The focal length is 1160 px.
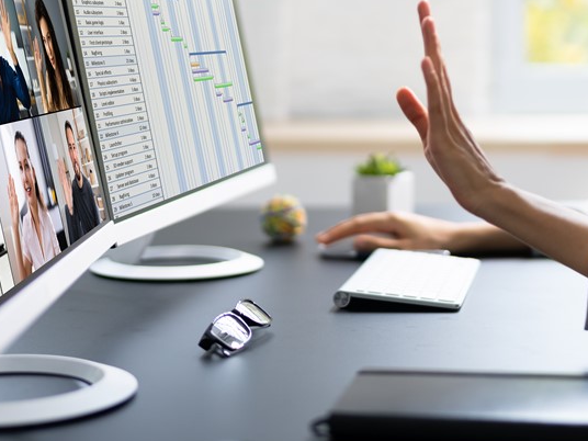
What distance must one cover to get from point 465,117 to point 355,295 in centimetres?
193

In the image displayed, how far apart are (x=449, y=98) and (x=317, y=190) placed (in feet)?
5.70

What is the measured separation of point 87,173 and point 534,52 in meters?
2.45

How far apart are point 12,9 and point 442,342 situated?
522mm

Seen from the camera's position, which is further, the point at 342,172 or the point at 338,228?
the point at 342,172

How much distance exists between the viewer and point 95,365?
107 centimetres

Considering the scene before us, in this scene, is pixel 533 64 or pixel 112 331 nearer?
pixel 112 331

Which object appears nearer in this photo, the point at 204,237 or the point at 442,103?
the point at 442,103

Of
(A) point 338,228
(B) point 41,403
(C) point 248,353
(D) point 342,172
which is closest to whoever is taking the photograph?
(B) point 41,403

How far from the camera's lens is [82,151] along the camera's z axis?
1.20 meters

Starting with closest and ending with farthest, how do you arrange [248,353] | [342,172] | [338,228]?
1. [248,353]
2. [338,228]
3. [342,172]

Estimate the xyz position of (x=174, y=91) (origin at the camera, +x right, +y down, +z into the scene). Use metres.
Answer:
(-0.15, -0.16, 1.46)

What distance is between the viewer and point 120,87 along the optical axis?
4.31 ft

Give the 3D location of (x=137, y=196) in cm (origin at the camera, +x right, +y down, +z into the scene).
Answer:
(-17, -3, 134)

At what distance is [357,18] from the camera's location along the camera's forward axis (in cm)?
320

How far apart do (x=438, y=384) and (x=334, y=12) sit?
7.73 feet

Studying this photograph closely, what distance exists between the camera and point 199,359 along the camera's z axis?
1130 mm

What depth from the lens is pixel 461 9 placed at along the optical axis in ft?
10.3

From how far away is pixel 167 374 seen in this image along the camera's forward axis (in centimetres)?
108

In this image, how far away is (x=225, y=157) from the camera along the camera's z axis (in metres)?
1.64

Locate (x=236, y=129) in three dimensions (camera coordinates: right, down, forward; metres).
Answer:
(-0.08, -0.13, 1.70)

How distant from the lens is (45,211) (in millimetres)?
1049

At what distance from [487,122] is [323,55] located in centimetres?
50
